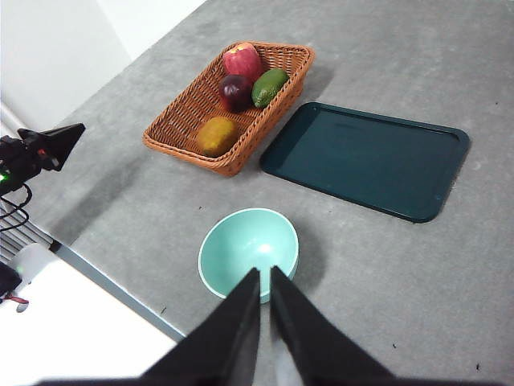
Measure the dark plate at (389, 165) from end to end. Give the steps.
True size ≈ 26.5 cm
Opposite edges: (284, 126), (452, 180)
Size in pixels = √((452 − 284)² + (180 − 126)²) = 176 px
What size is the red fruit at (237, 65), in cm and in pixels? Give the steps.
True size ≈ 6.5 cm
Opposite edges: (225, 70), (259, 59)
Size in pixels = √((259 − 225)² + (70 − 59)²) = 36 px
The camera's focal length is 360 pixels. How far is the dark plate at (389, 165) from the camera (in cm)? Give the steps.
Depth = focal length × true size / size in pixels = 360 × 26.5 / 176 = 54.2 cm
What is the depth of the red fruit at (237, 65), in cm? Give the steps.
Depth = focal length × true size / size in pixels = 360 × 6.5 / 36 = 65.0 cm
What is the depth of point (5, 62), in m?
1.254
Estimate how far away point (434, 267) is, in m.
0.401
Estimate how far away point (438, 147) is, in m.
0.496
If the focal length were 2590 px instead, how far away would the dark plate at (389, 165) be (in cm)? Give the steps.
Depth = focal length × true size / size in pixels = 2590 × 26.5 / 176 = 390.0 cm
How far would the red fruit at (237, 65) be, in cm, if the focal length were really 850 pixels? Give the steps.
Depth = focal length × true size / size in pixels = 850 × 6.5 / 36 = 153.5 cm
